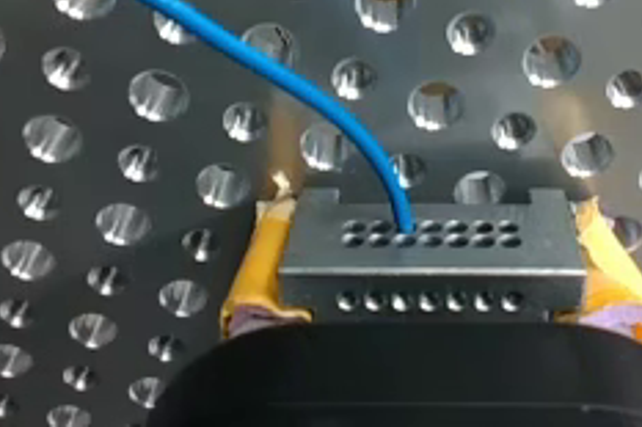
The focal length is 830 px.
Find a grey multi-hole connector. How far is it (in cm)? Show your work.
Position in the image: (486, 265)
Edges: (285, 256), (580, 256)
Apparent span = 580 − 285 = 295 px
Actual span ≈ 3.9 cm
Depth = focal length × actual span / apparent span = 830 × 3.9 / 295 = 11.0 cm
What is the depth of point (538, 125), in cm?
14.0
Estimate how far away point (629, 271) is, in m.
0.117
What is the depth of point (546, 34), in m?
0.131
